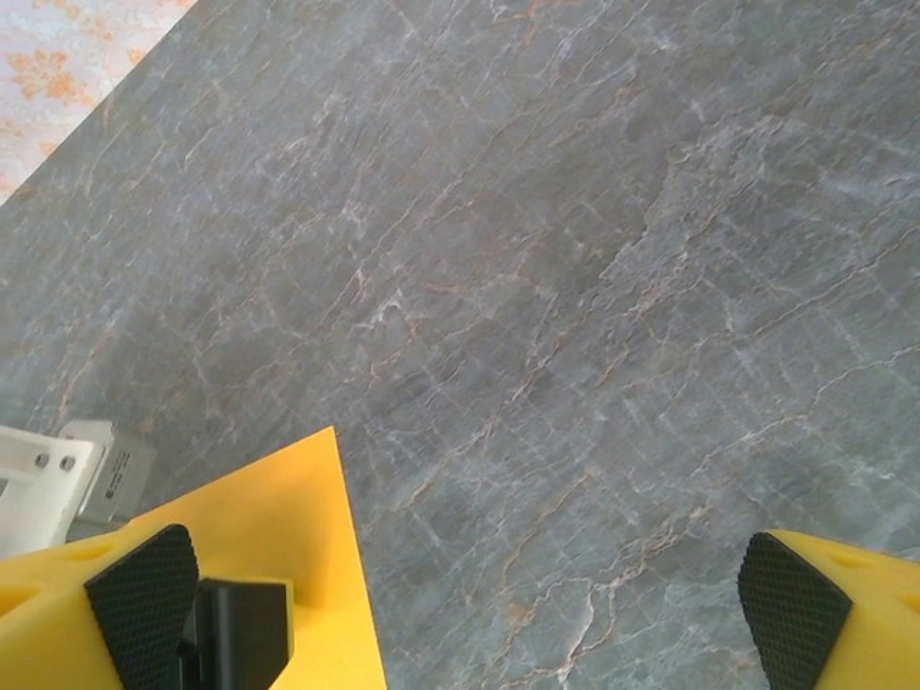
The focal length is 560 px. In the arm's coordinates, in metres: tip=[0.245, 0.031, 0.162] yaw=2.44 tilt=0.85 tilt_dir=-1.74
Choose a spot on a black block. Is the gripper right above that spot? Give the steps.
Black block: at (246, 633)
Going straight down, the gripper lands at: (657, 513)
Error right in the picture ≈ -0.161 m
Error up in the picture ≈ -0.051 m
Picture right, in the arm's axes = (cos(yaw), sin(yaw)) = (cos(2.44), sin(2.44)) = (-0.764, 0.645)
Picture up, in the arm's axes = (-sin(yaw), cos(yaw)) = (-0.645, -0.764)
Move = error right · picture right + error up · picture up = -0.161 · (-0.764, 0.645) + (-0.051) · (-0.645, -0.764) = (0.156, -0.065) m
Target = tip + move = (0.245, 0.031) + (0.156, -0.065) = (0.401, -0.034) m
Length of the move = √(0.156² + (-0.065)²) = 0.169 m
Lined up (within 0.02 m)? 0.169 ≥ 0.02, so no
